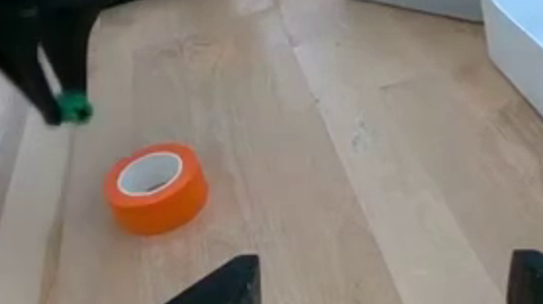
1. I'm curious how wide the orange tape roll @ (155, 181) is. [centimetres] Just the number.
5.8
